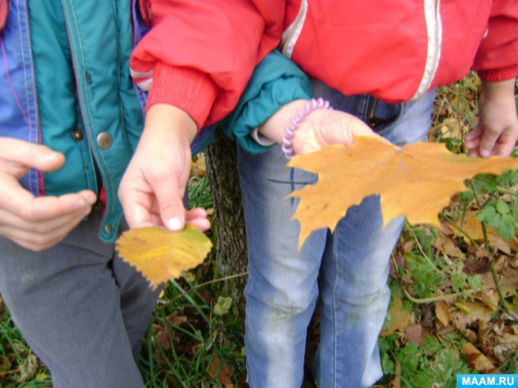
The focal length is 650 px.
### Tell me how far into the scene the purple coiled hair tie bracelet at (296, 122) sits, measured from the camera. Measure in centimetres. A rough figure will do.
66 centimetres

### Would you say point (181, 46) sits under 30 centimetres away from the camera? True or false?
False

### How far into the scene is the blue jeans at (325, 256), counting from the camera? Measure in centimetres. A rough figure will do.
91 centimetres

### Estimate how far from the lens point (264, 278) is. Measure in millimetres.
846 millimetres

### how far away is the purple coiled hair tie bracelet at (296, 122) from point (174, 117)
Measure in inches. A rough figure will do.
5 inches

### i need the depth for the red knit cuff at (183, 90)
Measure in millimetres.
657 millimetres

